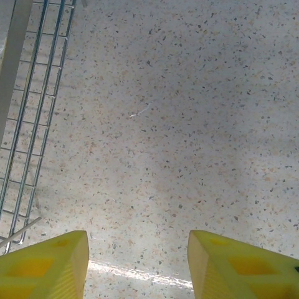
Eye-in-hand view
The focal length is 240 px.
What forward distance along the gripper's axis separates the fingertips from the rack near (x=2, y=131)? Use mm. About 78 millimeters.
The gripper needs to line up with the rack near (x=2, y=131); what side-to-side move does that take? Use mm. Left: 86 millimeters.
